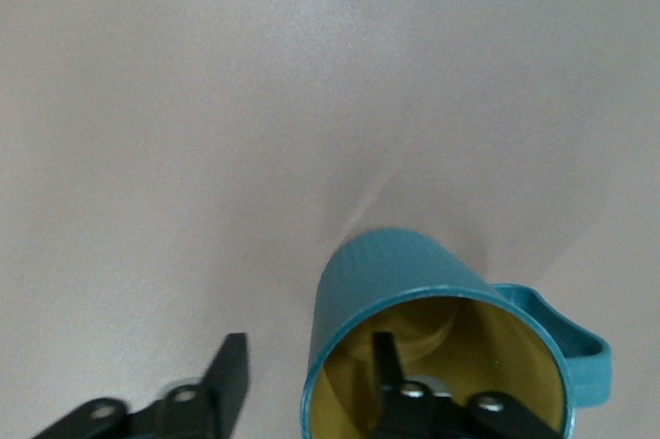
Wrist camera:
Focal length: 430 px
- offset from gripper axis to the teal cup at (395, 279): right: 0.030m; up: 0.036m
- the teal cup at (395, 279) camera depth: 0.138m
